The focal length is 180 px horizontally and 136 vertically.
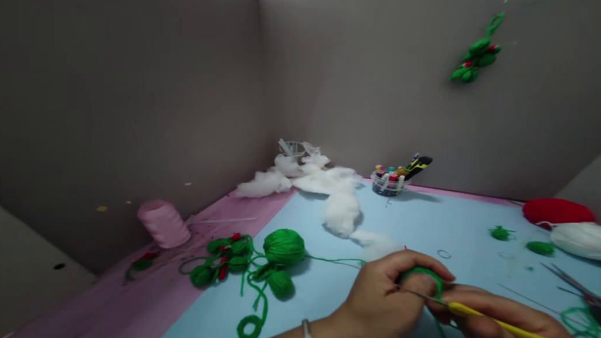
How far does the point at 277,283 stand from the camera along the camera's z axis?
0.243 metres

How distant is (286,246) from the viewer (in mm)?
266

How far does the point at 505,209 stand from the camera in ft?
1.456

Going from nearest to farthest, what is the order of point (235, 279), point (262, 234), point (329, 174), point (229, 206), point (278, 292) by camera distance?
1. point (278, 292)
2. point (235, 279)
3. point (262, 234)
4. point (229, 206)
5. point (329, 174)

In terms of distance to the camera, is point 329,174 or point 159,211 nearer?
point 159,211

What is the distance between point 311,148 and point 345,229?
323mm

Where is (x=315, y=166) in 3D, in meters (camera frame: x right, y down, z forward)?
(0.044, -0.009, 0.532)

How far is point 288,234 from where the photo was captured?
0.290 m

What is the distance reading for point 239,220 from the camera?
0.400 meters

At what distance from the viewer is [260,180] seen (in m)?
0.459

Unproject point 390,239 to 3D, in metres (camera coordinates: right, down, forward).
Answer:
(0.163, 0.170, 0.325)

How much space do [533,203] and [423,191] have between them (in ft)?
0.699

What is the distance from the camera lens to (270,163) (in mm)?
608

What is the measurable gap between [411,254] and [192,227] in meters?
0.390

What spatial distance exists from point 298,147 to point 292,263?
0.448 m

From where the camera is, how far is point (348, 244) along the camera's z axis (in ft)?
1.082

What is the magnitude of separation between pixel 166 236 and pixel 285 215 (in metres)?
0.219

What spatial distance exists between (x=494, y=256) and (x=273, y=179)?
18.49 inches

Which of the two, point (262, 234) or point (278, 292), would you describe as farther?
point (262, 234)

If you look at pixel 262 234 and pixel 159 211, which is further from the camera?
pixel 262 234

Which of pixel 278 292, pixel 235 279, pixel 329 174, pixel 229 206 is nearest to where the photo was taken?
pixel 278 292

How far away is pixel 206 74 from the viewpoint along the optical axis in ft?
1.779

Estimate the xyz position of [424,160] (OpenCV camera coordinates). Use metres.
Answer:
(0.296, -0.027, 0.429)
